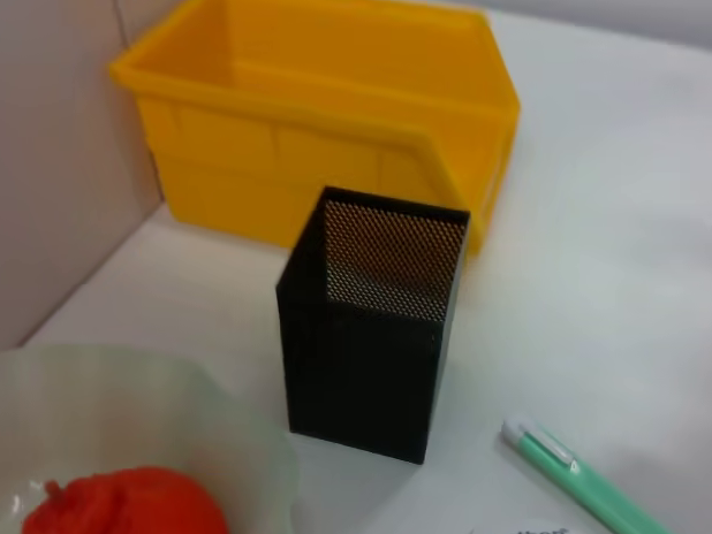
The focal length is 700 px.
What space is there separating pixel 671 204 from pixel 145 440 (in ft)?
1.283

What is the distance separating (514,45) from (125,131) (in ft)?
1.304

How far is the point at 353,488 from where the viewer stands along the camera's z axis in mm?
349

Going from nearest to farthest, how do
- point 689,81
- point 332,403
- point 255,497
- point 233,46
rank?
point 255,497, point 332,403, point 233,46, point 689,81

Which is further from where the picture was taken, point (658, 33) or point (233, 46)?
point (658, 33)

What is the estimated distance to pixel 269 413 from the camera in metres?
0.378

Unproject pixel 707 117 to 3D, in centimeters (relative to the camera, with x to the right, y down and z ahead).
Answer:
(29.0, -12.3, 58.9)

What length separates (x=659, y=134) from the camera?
57.2 centimetres

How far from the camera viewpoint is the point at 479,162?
1.598 ft

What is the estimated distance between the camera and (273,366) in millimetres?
400

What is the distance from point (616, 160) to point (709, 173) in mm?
67

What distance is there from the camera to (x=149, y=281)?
447 millimetres

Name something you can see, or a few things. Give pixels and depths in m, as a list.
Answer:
- glue [585, 485]: 0.341 m
- trash can [330, 117]: 0.366 m
- pen holder [372, 335]: 0.294 m

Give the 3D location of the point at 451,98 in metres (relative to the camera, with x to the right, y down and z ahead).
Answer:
(0.065, -0.116, 0.486)

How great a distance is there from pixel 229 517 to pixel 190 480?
29 mm

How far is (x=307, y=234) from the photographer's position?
0.316 metres

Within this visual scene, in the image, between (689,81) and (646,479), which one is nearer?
(646,479)

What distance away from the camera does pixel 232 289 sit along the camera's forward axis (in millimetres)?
444
